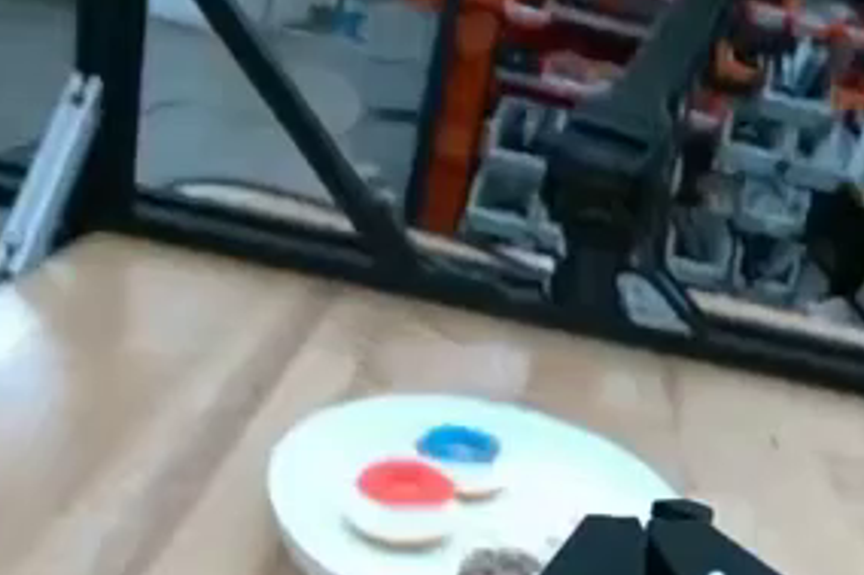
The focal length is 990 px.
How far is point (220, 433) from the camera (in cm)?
48.1
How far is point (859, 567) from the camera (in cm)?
50.0
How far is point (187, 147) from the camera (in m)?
3.253
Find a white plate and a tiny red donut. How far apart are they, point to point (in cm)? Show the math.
White plate: pixel (576, 476), depth ≈ 49.7 cm
Tiny red donut: pixel (400, 485), depth ≈ 43.2 cm
Gap across the image ≈ 7.9 cm
Depth gap = 49.7 - 43.2 = 6.5 cm
Straight-line distance = sqrt(gap across the image^2 + depth gap^2) = sqrt(7.9^2 + 6.5^2) = 10.2 cm
